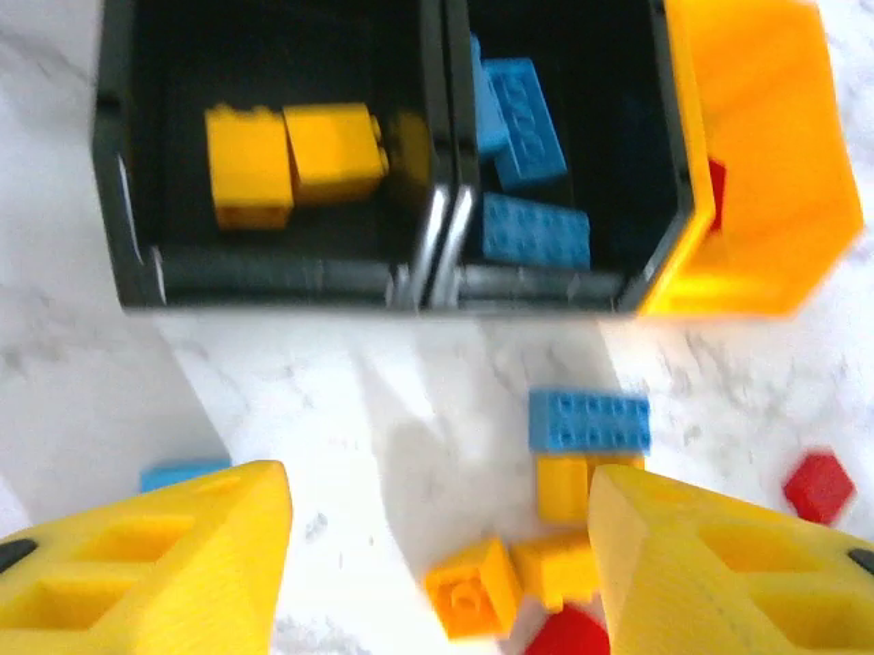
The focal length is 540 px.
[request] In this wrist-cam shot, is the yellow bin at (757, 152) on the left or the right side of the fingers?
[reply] Right for the yellow bin at (757, 152).
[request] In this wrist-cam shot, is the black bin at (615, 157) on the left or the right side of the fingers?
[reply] Right for the black bin at (615, 157).
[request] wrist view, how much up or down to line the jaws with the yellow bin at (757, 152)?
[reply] 4 mm up.
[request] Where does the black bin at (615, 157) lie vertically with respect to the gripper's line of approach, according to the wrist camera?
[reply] That's 11 mm up, gripper frame.
